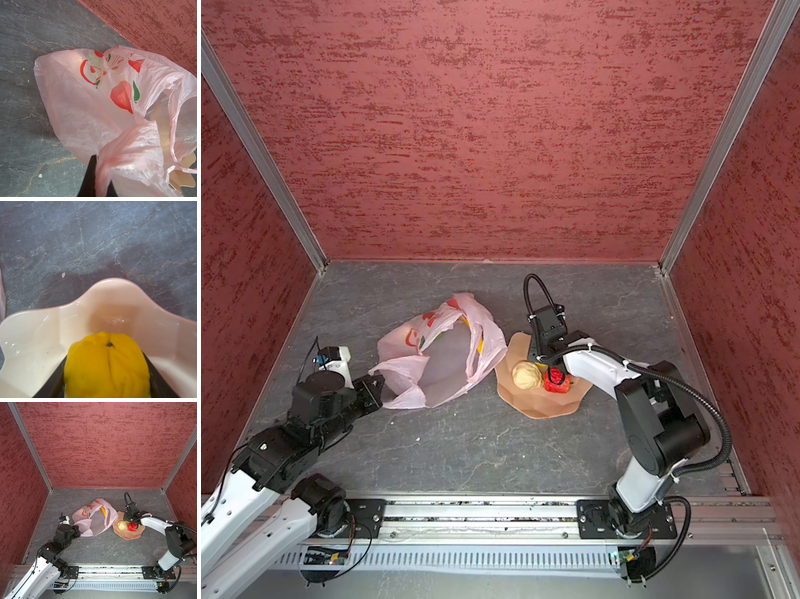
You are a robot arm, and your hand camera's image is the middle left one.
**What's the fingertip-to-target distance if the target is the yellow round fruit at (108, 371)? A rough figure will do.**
3 centimeters in a straight line.

